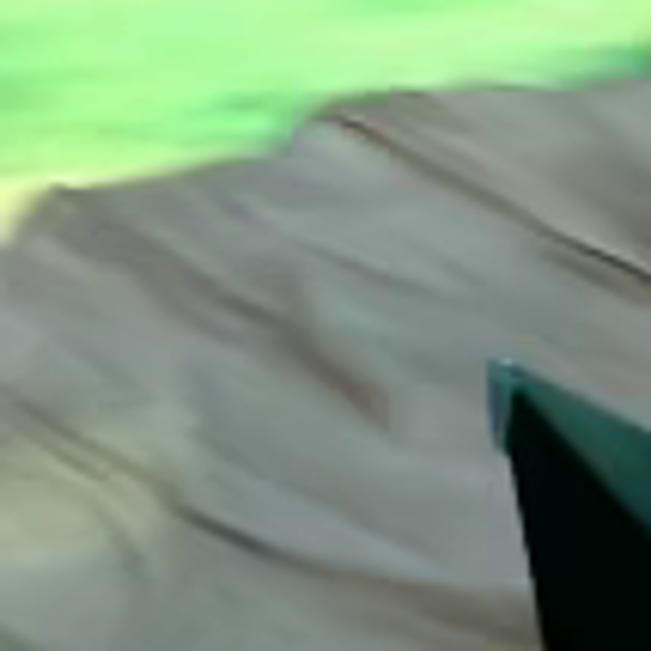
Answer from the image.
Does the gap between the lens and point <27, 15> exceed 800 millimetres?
no
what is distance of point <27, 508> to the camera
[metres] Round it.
around 0.33 metres
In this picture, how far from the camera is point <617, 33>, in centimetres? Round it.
around 32 centimetres
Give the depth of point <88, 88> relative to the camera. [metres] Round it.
around 0.32 metres
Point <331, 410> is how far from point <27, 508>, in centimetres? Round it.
around 7 centimetres
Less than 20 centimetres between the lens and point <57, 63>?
no
